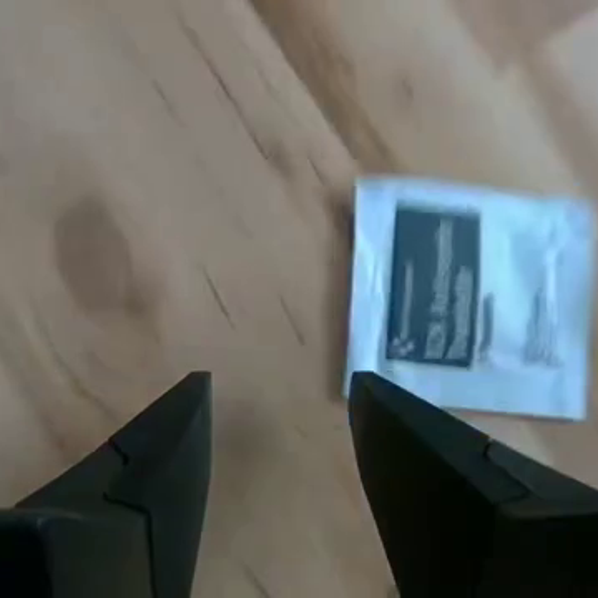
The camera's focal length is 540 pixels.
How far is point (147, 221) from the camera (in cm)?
12.6
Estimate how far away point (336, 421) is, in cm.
12.2
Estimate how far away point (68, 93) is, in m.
0.129
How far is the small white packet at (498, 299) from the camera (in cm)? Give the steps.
Actual size ≈ 5.8 cm
Edges: (352, 290), (590, 305)
Apparent size = √((590 − 352)² + (305 − 290)²) = 238 px
Distance from the camera = focal length × actual size ÷ apparent size = 540 × 5.8 ÷ 238 = 13.2 cm
